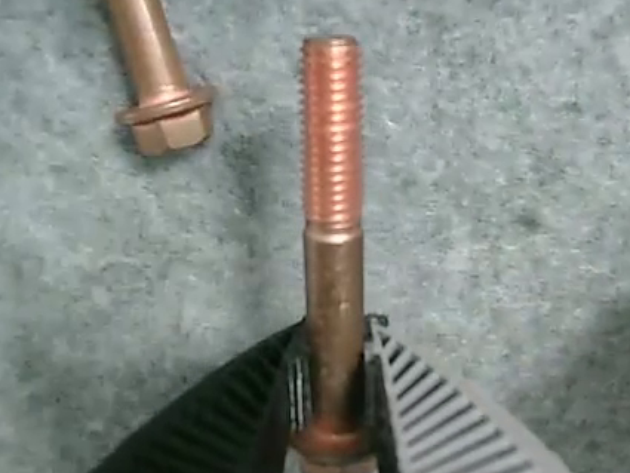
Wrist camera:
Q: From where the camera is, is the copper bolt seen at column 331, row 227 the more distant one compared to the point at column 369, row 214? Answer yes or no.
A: no
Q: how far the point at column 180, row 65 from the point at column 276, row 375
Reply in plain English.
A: The point at column 276, row 375 lies at a distance from the point at column 180, row 65 of about 6.6 cm.
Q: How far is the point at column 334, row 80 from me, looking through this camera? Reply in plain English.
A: Relative to the camera, the point at column 334, row 80 sits at a depth of 10.5 cm.
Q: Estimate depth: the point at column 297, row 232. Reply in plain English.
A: The point at column 297, row 232 has a depth from the camera of 15.5 cm.
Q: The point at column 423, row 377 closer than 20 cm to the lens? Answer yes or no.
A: yes
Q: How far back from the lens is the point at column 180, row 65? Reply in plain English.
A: Seen from the camera, the point at column 180, row 65 lies at a depth of 13.6 cm.
